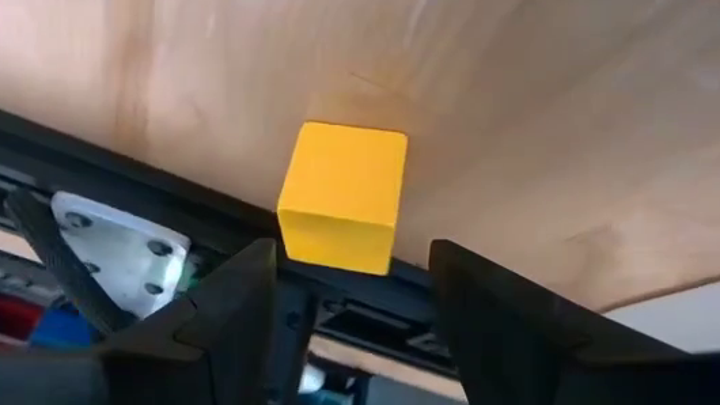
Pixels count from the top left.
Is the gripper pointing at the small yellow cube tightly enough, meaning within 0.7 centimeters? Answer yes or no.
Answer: No
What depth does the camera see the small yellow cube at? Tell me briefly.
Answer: Depth: 10.6 centimeters.
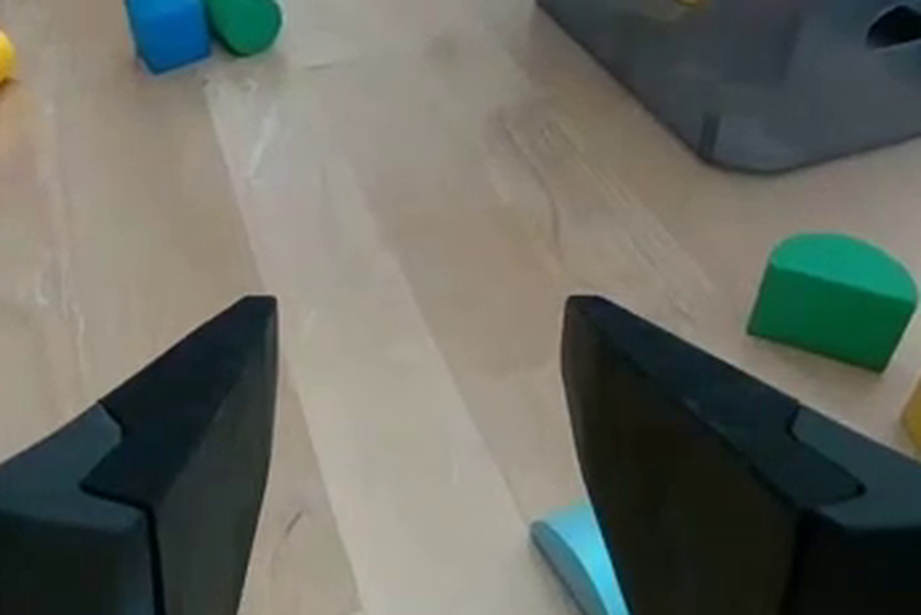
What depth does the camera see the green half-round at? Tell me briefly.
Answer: Depth: 24.4 centimeters.
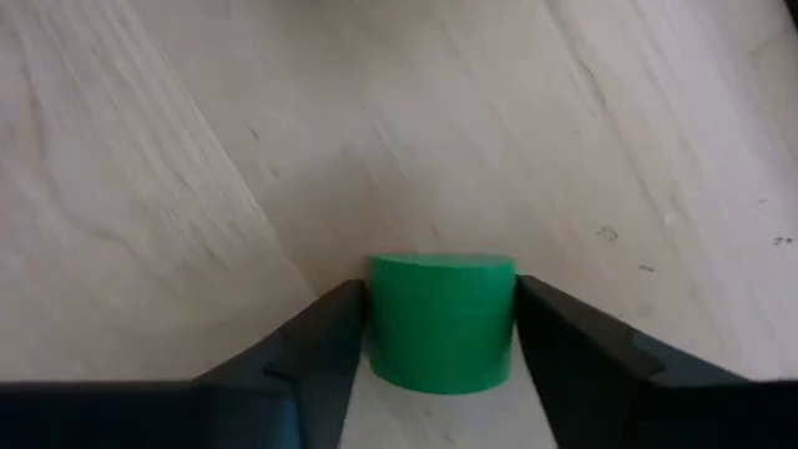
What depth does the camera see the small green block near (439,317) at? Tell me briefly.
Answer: Depth: 8.8 centimeters.
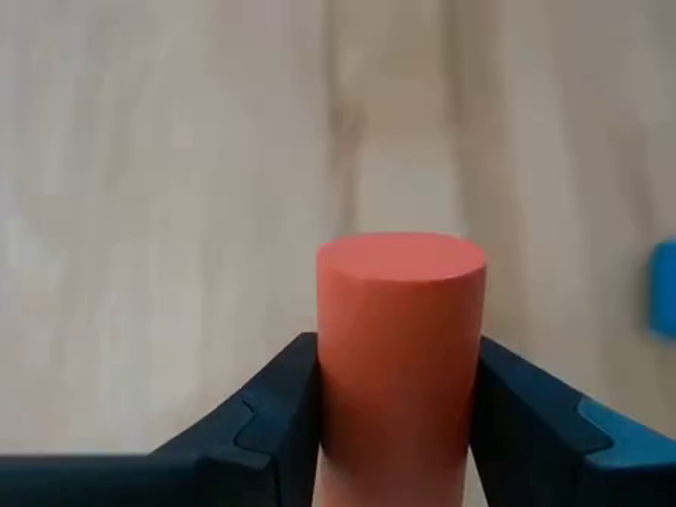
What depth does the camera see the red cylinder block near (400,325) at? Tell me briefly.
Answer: Depth: 7.4 centimeters.
